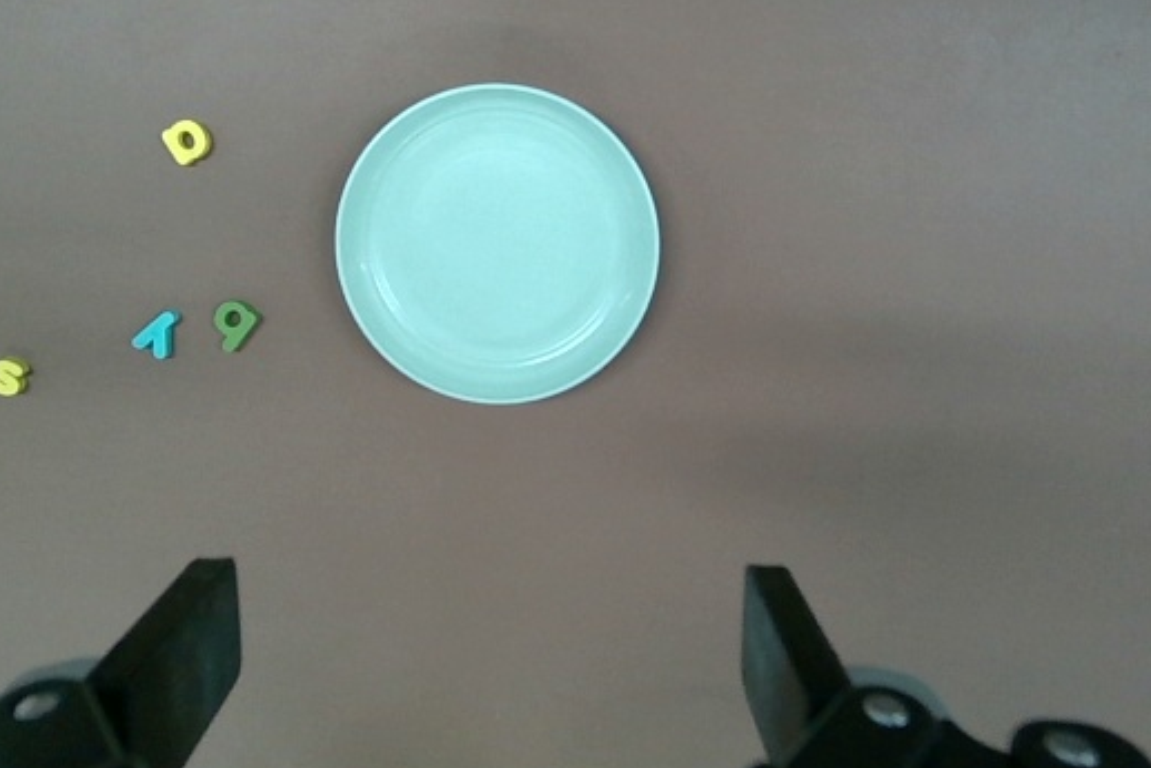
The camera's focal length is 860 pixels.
Operator: Measure the width of the green plate from the image. Measure in centimeters.
Robot: The green plate has a width of 19.9 centimeters.
